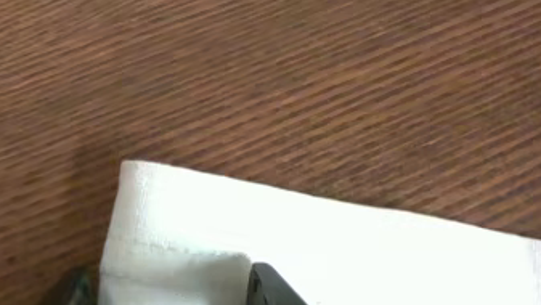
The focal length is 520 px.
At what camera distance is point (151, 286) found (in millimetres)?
97

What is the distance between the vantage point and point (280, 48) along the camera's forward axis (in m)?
0.12

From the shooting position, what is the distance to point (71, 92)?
11.0cm

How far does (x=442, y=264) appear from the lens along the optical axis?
0.364 ft

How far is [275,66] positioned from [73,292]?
2.61 inches

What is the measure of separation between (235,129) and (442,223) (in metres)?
0.05

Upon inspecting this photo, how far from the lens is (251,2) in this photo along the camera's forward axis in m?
0.12

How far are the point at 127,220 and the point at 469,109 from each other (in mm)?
79

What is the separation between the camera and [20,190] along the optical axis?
10.4 centimetres

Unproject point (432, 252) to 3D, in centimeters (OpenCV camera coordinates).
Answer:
(3.1, 1.9, 11.1)

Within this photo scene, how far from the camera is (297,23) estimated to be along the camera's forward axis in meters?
0.12

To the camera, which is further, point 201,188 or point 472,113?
point 472,113

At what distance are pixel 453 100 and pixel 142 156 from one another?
2.79 inches

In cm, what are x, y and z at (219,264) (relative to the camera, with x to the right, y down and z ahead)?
(-1.0, 2.1, 10.1)

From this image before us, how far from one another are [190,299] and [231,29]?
0.196 feet

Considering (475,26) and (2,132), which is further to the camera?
(475,26)

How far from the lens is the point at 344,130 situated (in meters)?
0.12

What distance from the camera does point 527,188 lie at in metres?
0.12

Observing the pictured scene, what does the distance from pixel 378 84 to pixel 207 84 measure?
3.8 cm

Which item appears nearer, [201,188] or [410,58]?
[201,188]

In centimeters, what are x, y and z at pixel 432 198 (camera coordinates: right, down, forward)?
(3.4, 0.9, 12.0)
